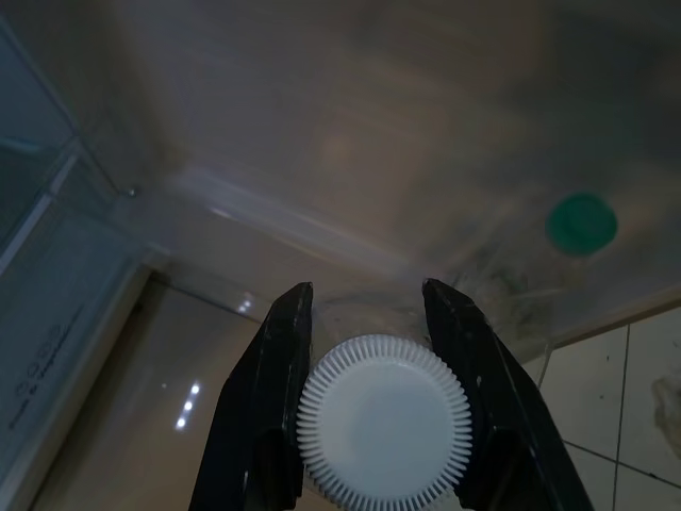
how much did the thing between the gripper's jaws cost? i can't tell its price from a photo.
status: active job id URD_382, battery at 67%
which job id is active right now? the active job id is URD_382.
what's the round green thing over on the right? a bottle cap, by the look of it
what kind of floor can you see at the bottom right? it's a floor of pale tiles with dark lines between them.
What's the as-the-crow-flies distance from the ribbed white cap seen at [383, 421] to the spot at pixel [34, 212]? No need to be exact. approximately 436 mm
